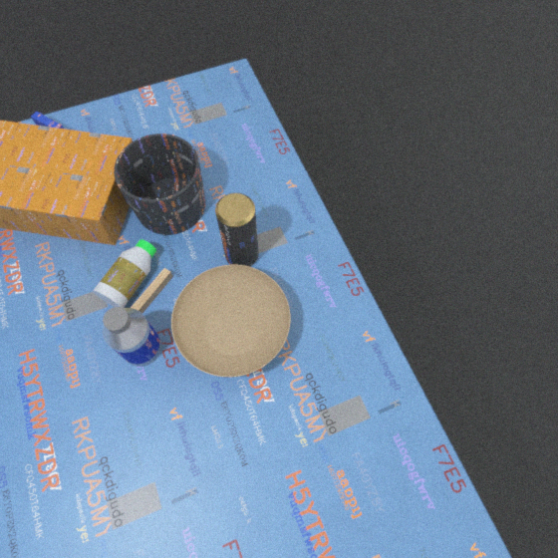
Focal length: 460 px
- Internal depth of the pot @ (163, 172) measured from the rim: 99 millimetres
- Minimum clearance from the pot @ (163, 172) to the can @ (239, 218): 65 millimetres
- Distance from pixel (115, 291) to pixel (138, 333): 107 millimetres
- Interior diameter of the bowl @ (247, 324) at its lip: 160 millimetres
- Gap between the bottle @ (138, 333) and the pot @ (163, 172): 155 millimetres
